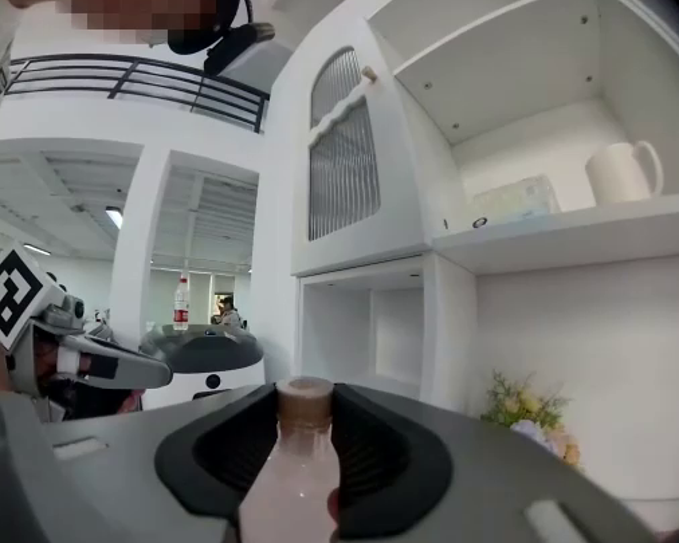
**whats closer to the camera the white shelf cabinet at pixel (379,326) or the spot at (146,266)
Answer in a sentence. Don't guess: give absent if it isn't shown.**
When the white shelf cabinet at pixel (379,326) and the spot at (146,266) are compared by distance to the camera, the closer is the white shelf cabinet at pixel (379,326).

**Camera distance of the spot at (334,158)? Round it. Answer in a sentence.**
The distance between the lens and the spot at (334,158) is 0.36 m.

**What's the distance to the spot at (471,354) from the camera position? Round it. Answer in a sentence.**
From the lens, the spot at (471,354) is about 0.31 m away.

